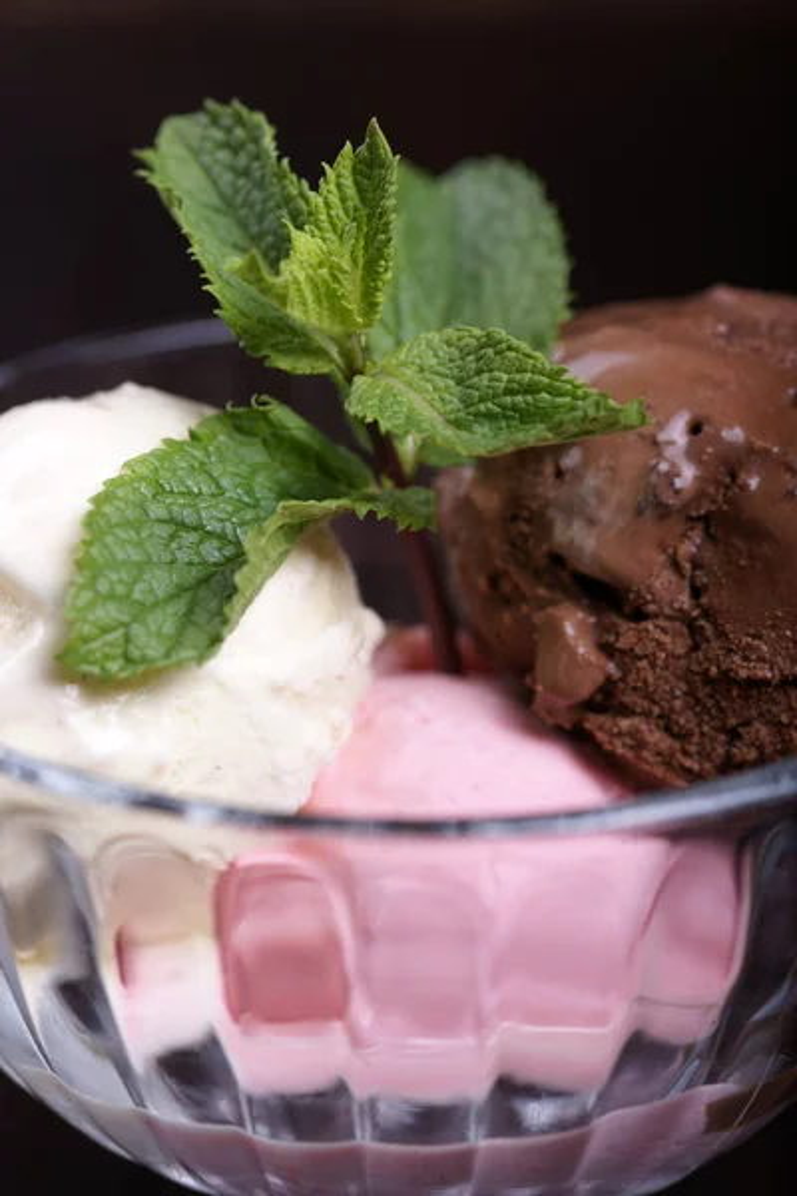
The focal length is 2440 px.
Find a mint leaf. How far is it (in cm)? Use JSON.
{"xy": [204, 537], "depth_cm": 21.2}
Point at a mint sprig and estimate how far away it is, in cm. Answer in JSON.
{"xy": [355, 321], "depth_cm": 22.1}
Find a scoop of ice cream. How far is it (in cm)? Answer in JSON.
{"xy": [447, 917], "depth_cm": 19.2}
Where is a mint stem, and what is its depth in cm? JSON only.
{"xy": [423, 567], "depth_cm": 24.8}
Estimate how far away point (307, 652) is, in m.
0.219
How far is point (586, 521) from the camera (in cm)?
22.5
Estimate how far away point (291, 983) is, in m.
0.197
